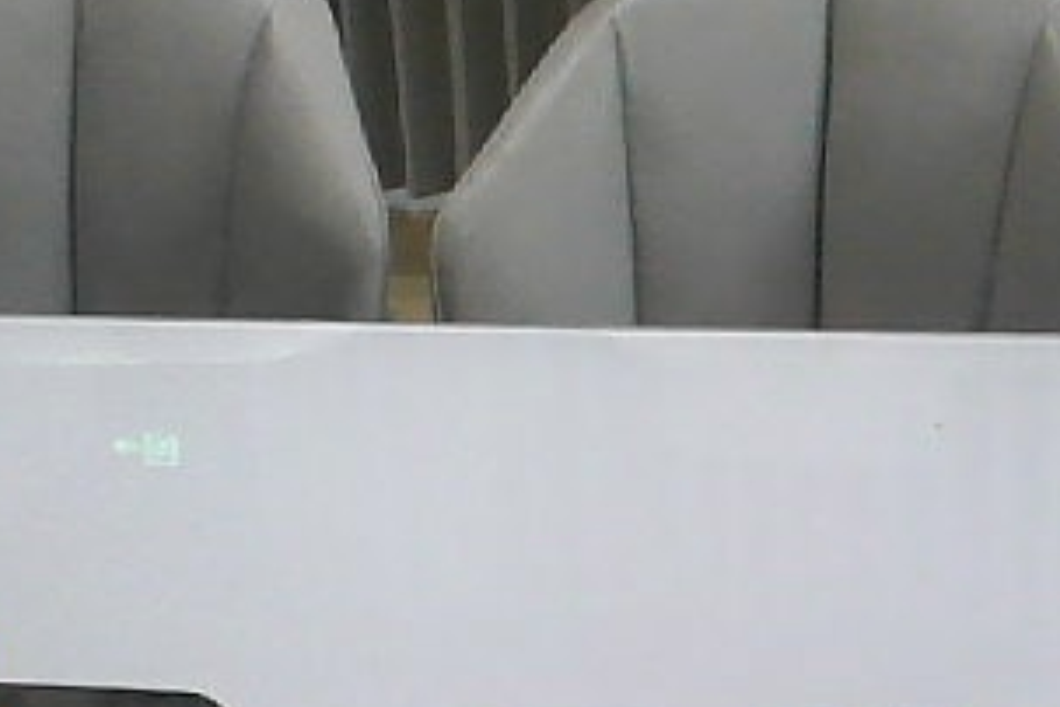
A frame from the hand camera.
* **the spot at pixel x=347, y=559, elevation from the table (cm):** 0.0
